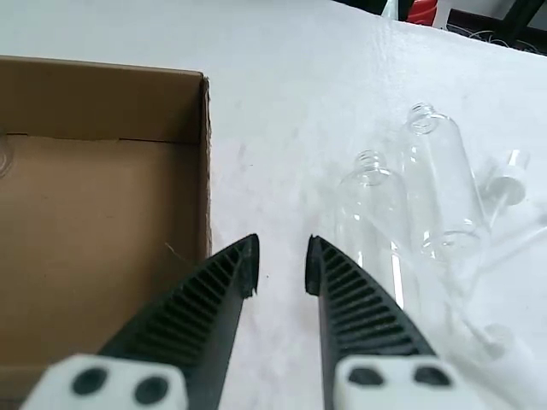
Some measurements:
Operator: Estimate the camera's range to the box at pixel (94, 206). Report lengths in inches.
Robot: About 8.8 inches from the camera.
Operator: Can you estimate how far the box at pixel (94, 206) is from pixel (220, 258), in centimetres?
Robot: I get 13.4 centimetres.
